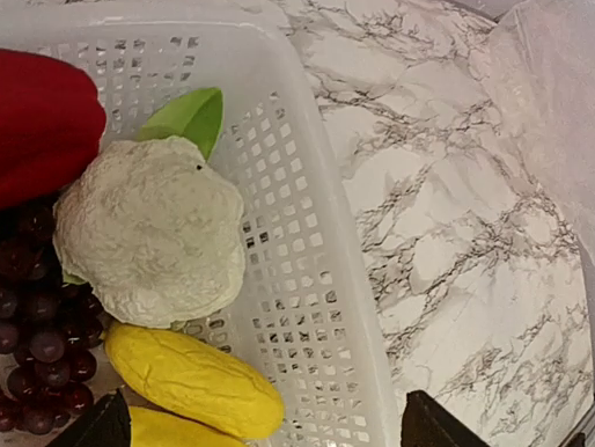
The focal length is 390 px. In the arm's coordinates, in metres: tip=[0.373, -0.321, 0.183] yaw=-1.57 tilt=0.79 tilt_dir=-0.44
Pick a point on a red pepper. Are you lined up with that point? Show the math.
Red pepper: pixel (20, 116)
Spot straight below the gripper: (180, 367)
Error right in the picture ≈ -0.087 m
Error up in the picture ≈ 0.108 m
Picture right, in the arm's axes = (cos(yaw), sin(yaw)) = (cos(-1.57), sin(-1.57)) = (0.001, -1.000)
Picture up, in the arm's axes = (-sin(yaw), cos(yaw)) = (1.000, 0.001)
Move = error right × picture right + error up × picture up = -0.087 × (0.001, -1.000) + 0.108 × (1.000, 0.001) = (0.108, 0.087) m
Target = tip + move = (0.373, -0.321) + (0.108, 0.087) = (0.481, -0.234) m
Distance to move = √(0.108² + 0.087²) = 0.139 m
Lined up (within 0.02 m)? 0.139 ≥ 0.02, so no
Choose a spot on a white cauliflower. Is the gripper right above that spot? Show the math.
White cauliflower: pixel (146, 224)
Spot straight below the gripper: (180, 367)
Error right in the picture ≈ -0.024 m
Error up in the picture ≈ 0.069 m
Picture right, in the arm's axes = (cos(yaw), sin(yaw)) = (cos(-1.57), sin(-1.57)) = (0.001, -1.000)
Picture up, in the arm's axes = (-sin(yaw), cos(yaw)) = (1.000, 0.001)
Move = error right × picture right + error up × picture up = -0.024 × (0.001, -1.000) + 0.069 × (1.000, 0.001) = (0.069, 0.024) m
Target = tip + move = (0.373, -0.321) + (0.069, 0.024) = (0.442, -0.297) m
Distance to move = √(0.069² + 0.024²) = 0.073 m
Lined up (within 0.02 m)? 0.073 ≥ 0.02, so no
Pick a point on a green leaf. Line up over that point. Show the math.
Green leaf: pixel (192, 116)
Spot straight below the gripper: (180, 367)
Error right in the picture ≈ 0.003 m
Error up in the picture ≈ 0.149 m
Picture right, in the arm's axes = (cos(yaw), sin(yaw)) = (cos(-1.57), sin(-1.57)) = (0.001, -1.000)
Picture up, in the arm's axes = (-sin(yaw), cos(yaw)) = (1.000, 0.001)
Move = error right × picture right + error up × picture up = 0.003 × (0.001, -1.000) + 0.149 × (1.000, 0.001) = (0.149, -0.003) m
Target = tip + move = (0.373, -0.321) + (0.149, -0.003) = (0.522, -0.324) m
Distance to move = √(0.149² + (-0.003)²) = 0.149 m
Lined up before moving (within 0.02 m)? 0.149 ≥ 0.02, so no
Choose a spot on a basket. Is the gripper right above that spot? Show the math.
Basket: pixel (301, 322)
Spot straight below the gripper: (180, 367)
Error right in the picture ≈ 0.070 m
Error up in the picture ≈ 0.024 m
Picture right, in the arm's axes = (cos(yaw), sin(yaw)) = (cos(-1.57), sin(-1.57)) = (0.001, -1.000)
Picture up, in the arm's axes = (-sin(yaw), cos(yaw)) = (1.000, 0.001)
Move = error right × picture right + error up × picture up = 0.070 × (0.001, -1.000) + 0.024 × (1.000, 0.001) = (0.024, -0.070) m
Target = tip + move = (0.373, -0.321) + (0.024, -0.070) = (0.397, -0.391) m
Distance to move = √(0.024² + (-0.070)²) = 0.074 m
Lined up (within 0.02 m)? 0.074 ≥ 0.02, so no
